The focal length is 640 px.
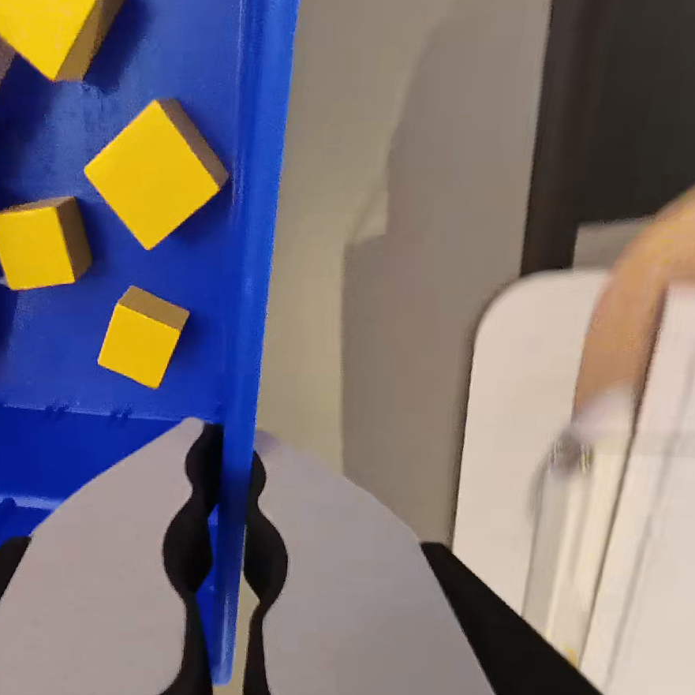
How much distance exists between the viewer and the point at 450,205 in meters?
0.308

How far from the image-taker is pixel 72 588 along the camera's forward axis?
0.247 feet

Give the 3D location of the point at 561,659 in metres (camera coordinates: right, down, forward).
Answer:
(0.026, 0.038, 0.076)

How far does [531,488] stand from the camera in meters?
0.355

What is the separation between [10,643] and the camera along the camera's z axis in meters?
0.065

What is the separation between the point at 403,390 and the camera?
1.071 ft

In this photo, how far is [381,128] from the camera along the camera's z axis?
292mm

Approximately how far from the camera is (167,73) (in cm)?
17.8

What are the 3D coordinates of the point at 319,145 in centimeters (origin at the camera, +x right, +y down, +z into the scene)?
(-1.5, -7.9, 28.7)

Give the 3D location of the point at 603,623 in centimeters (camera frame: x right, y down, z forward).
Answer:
(8.3, 9.2, 21.3)

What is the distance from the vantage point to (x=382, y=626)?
0.077m

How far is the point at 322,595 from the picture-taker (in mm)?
80
